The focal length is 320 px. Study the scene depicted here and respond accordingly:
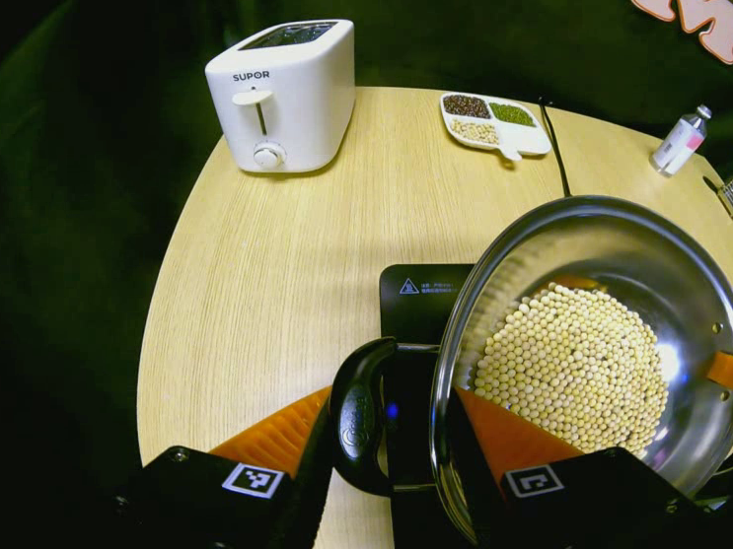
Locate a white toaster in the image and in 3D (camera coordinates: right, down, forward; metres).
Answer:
(281, 95), at (-0.080, -0.179, 0.232)

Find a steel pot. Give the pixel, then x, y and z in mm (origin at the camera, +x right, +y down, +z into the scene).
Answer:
[632,242], at (192, -24, 168)

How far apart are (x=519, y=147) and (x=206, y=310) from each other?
427 millimetres

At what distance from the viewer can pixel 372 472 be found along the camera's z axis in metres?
0.097

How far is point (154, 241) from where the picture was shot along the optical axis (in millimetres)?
346

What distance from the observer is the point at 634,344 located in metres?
0.181

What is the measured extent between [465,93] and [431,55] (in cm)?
9.8

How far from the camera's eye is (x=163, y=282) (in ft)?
0.913

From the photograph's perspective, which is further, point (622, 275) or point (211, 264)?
point (211, 264)

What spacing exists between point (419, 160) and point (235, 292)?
26.5 cm

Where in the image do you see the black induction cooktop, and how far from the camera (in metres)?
[420,293], 0.209 metres

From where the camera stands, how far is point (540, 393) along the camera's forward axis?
172 mm

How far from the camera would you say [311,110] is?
0.257 m

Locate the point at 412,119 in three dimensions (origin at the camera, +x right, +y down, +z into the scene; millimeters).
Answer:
(62, -250, 395)

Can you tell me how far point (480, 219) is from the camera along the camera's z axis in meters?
0.308

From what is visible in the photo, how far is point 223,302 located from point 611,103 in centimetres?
76.4

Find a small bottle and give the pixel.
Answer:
(680, 139)

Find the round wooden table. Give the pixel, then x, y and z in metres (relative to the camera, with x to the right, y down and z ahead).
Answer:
[276,276], at (-0.082, 0.003, 0.280)

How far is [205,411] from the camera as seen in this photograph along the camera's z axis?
220 mm

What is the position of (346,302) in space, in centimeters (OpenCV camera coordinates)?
(-1.7, 2.7, 26.7)

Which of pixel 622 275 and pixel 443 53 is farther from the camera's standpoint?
pixel 443 53
